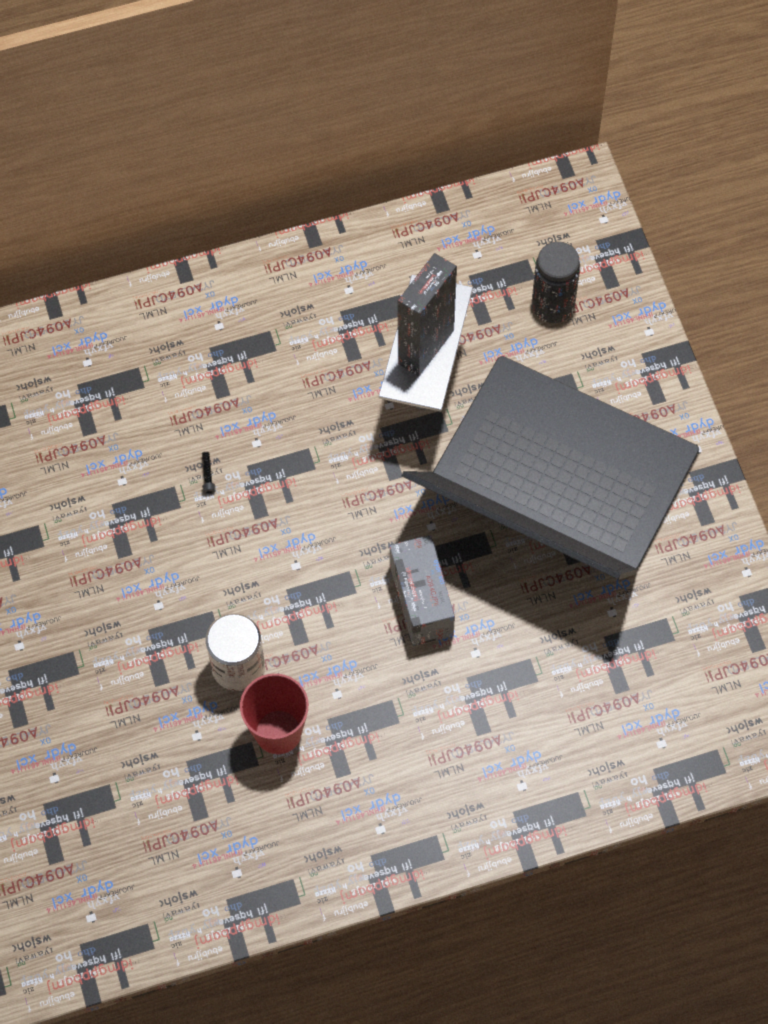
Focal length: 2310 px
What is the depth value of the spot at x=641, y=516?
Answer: 3.25 m.
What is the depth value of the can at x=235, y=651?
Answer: 3.07 m.
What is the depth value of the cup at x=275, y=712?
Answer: 3.14 m.
